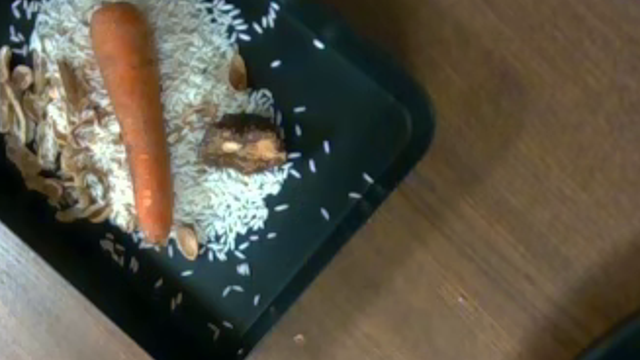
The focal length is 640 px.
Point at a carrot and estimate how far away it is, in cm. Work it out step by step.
Pixel: (120, 34)
Endpoints: (113, 3), (170, 229)
Apparent size = √((170 - 113)² + (229 - 3)²) = 233 px
True size ≈ 11.8 cm
Depth = focal length · true size / apparent size = 640 · 11.8 / 233 = 32.4 cm
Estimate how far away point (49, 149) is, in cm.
36.1
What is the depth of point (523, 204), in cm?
31.5
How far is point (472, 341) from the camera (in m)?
0.332
